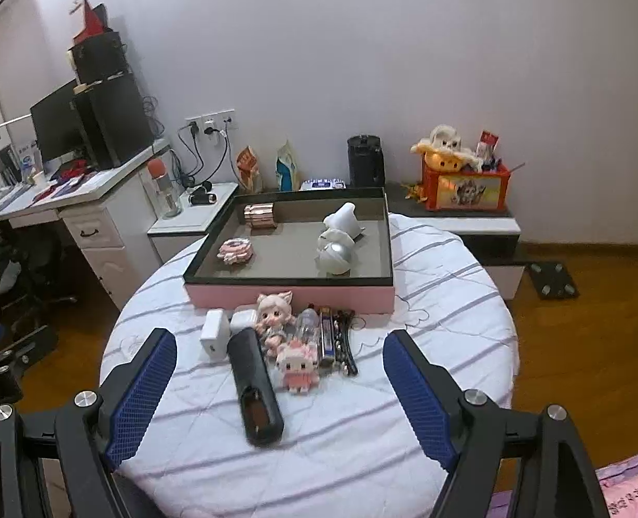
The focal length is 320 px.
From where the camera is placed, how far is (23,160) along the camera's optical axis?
142.0 cm

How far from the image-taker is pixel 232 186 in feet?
4.673

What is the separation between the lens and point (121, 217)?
41.79 inches

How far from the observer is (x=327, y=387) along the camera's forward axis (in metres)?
0.327

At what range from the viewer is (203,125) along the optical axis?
50.20 inches

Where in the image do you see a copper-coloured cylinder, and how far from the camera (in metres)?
(259, 214), 0.559 metres

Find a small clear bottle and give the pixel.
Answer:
(308,322)

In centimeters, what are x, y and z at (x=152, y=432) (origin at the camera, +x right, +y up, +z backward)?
(-18.0, -19.9, -28.6)

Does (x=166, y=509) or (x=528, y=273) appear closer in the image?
(x=166, y=509)

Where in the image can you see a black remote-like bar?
(256, 386)

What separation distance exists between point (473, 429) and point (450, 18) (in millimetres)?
1324

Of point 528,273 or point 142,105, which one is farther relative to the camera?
point 528,273

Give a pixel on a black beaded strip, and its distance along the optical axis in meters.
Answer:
[343,341], 0.363 meters

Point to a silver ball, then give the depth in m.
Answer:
[334, 252], 0.437 m

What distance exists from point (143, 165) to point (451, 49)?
135.6 centimetres

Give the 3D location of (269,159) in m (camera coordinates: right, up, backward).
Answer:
(-0.215, 0.440, -1.361)

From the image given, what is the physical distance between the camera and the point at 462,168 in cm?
104.5

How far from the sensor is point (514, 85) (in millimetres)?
982

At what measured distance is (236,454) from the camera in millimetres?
269

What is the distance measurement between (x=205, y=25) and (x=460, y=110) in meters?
1.088

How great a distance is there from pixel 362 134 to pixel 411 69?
34.4cm

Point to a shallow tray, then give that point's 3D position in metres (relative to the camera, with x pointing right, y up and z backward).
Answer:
(293, 245), at (-0.043, 0.022, -0.532)

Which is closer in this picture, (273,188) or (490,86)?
(490,86)
